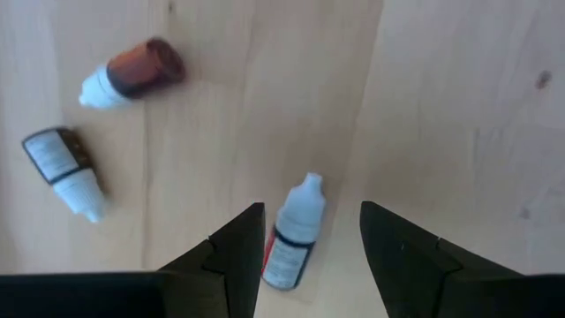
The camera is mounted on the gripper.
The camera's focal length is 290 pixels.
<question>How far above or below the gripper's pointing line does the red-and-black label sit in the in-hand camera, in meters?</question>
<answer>0.012 metres down.</answer>
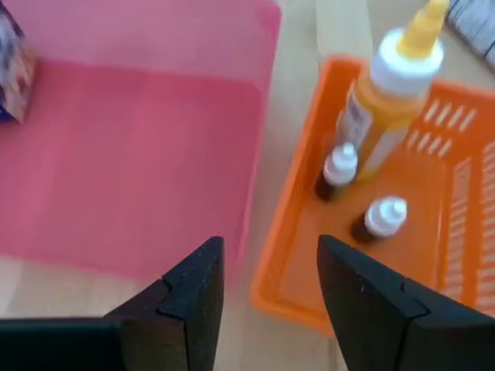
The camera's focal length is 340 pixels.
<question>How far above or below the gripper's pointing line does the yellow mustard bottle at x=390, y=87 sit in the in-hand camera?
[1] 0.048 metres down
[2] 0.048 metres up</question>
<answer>2</answer>
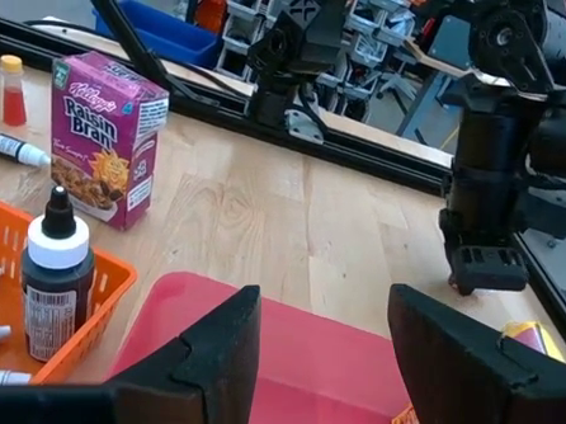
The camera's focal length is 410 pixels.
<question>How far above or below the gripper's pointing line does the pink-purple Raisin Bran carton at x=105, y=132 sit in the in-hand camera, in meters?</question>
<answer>0.018 metres up.</answer>
